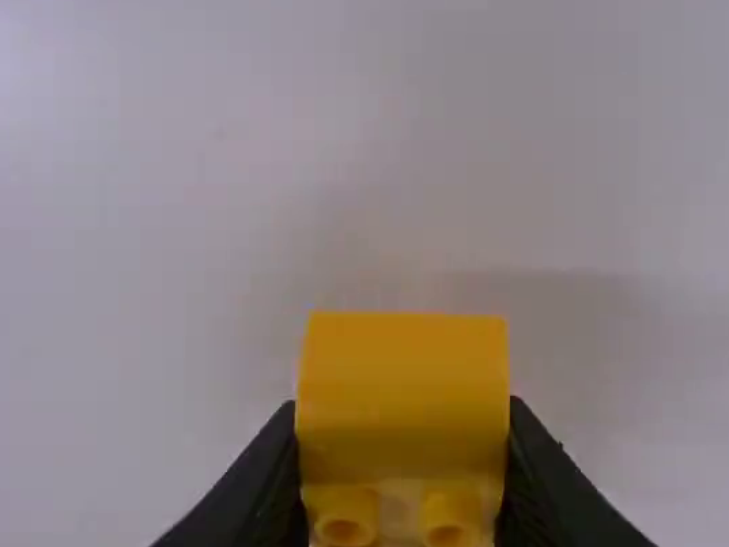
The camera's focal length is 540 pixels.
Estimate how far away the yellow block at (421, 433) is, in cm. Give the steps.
Actual size ≈ 3.1 cm
Opposite edges: (297, 433), (506, 433)
Size in pixels = 506 − 297 = 209 px
Depth = focal length × actual size / size in pixels = 540 × 3.1 / 209 = 8.0 cm
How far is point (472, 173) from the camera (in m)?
0.103
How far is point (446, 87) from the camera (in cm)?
9.8
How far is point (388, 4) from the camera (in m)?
0.094
